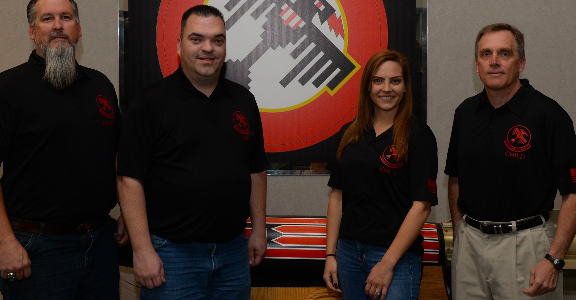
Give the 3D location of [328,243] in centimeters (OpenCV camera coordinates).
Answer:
(15, 34, 167)

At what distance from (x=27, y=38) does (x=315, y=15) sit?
156 cm

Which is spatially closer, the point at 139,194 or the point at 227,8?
the point at 139,194

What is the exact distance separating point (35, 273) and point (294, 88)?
4.91 ft

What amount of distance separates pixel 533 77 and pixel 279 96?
137 cm

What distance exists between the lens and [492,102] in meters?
1.69

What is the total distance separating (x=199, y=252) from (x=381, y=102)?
30.8 inches

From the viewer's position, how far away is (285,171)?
2.51m

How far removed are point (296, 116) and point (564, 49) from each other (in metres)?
1.47

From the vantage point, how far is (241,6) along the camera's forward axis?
8.02 ft

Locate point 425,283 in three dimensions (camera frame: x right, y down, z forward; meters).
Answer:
(0.55, 0.54, 1.87)

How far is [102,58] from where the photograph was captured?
8.14 feet

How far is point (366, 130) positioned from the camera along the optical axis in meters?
1.64

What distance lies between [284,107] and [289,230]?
742 millimetres

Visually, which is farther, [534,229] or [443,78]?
[443,78]

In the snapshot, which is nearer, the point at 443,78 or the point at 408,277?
the point at 408,277

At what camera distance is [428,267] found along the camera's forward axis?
1.88m

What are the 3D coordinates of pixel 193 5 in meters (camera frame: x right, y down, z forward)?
(-0.50, -0.77, 2.44)

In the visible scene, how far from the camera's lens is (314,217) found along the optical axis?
2176mm

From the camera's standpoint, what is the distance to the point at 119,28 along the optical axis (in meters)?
2.44

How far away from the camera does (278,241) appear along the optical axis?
1952mm
